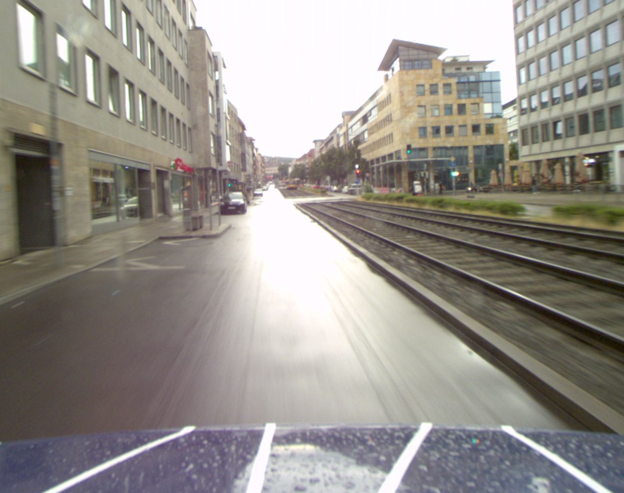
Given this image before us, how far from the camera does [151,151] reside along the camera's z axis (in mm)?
22428

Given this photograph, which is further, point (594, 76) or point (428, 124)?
point (428, 124)

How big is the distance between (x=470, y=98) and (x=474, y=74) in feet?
13.0

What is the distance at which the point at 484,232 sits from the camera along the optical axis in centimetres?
1564

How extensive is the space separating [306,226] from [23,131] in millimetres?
11649

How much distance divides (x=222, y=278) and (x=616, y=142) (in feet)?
131

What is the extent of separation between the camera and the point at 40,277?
901cm

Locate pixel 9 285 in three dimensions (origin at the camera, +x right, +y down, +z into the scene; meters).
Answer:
(-5.56, 0.71, 8.09)

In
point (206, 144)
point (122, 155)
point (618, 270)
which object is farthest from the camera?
point (206, 144)

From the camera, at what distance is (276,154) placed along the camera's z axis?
244ft

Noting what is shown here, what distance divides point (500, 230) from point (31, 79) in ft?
48.1

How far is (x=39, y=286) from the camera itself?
7.96m

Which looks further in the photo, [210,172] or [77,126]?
[210,172]

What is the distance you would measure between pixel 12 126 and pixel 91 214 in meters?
4.97

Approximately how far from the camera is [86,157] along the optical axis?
1436cm

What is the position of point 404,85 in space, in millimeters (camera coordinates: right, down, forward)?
(14163, -25224, 71051)

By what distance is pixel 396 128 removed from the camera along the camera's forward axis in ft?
248

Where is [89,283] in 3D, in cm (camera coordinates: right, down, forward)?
(-432, 70, 865)

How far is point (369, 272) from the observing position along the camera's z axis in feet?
30.3

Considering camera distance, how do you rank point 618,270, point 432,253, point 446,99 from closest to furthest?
point 618,270 < point 432,253 < point 446,99

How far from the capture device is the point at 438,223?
19486 mm

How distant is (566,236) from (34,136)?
48.8ft

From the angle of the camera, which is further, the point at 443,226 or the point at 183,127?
the point at 183,127
